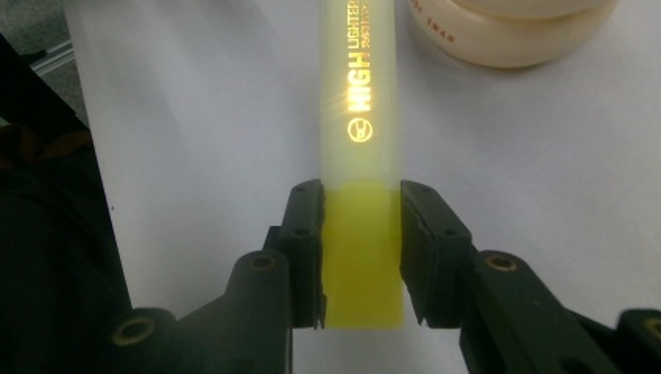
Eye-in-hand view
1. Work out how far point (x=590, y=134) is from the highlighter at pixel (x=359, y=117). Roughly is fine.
approximately 6 inches
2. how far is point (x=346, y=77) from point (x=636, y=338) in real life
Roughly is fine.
approximately 3 inches
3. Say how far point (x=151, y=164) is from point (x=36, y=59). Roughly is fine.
approximately 54 inches
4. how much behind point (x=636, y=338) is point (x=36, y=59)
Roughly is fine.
approximately 43 inches
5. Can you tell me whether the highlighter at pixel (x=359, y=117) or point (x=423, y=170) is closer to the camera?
the highlighter at pixel (x=359, y=117)
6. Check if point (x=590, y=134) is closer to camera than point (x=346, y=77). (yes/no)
no
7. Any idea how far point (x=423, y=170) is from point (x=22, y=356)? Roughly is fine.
approximately 10 inches
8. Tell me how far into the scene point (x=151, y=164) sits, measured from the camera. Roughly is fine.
approximately 7 inches
